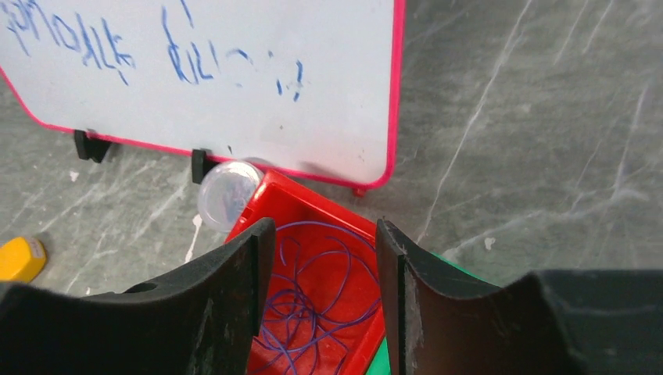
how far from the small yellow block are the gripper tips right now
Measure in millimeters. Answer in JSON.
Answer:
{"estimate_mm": 376}
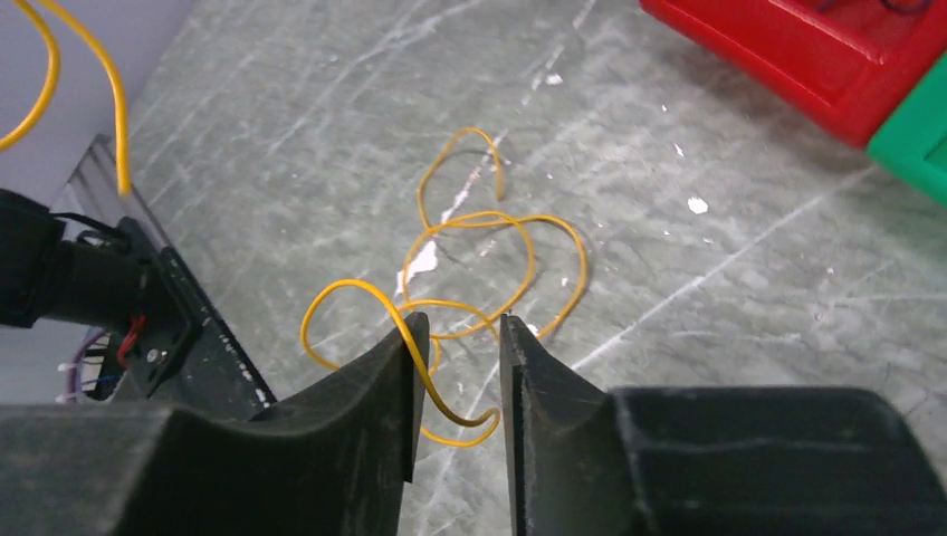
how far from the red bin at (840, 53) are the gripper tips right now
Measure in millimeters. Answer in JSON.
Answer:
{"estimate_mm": 155}
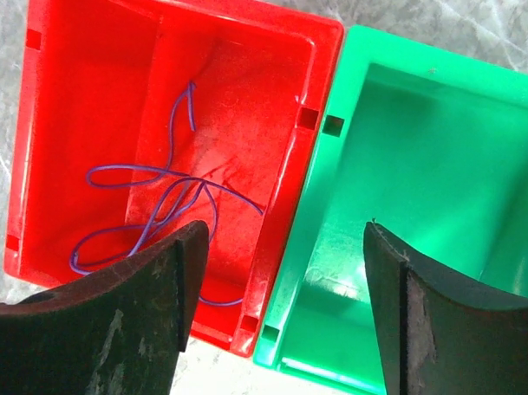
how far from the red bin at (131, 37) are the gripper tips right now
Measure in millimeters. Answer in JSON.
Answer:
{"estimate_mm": 130}
